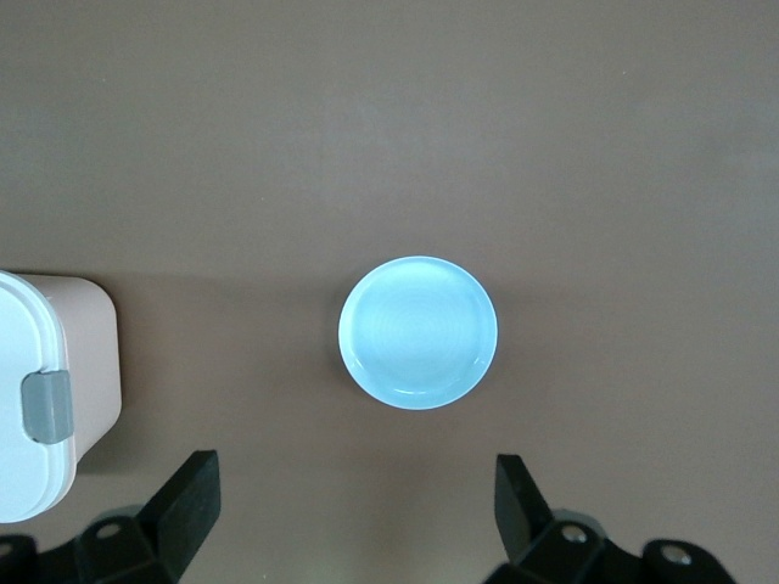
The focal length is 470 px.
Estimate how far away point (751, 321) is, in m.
0.569
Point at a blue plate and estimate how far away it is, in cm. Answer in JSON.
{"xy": [418, 329], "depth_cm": 56.4}
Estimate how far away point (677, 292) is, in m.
0.562
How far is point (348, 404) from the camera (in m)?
0.583
